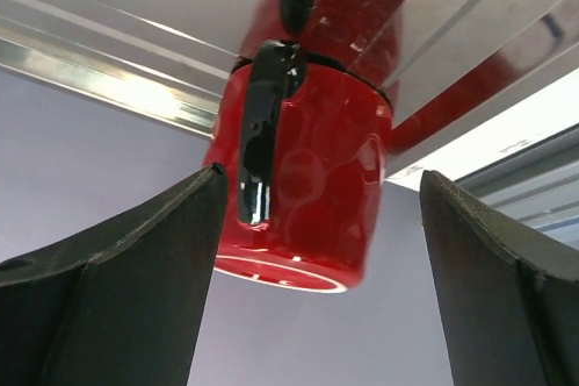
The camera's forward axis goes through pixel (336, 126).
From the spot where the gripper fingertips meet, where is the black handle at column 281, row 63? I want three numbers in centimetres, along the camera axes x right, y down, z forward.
(-1.5, -4.0, 1.5)

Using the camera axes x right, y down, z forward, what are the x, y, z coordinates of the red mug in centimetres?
(-1.4, 0.3, 18.0)

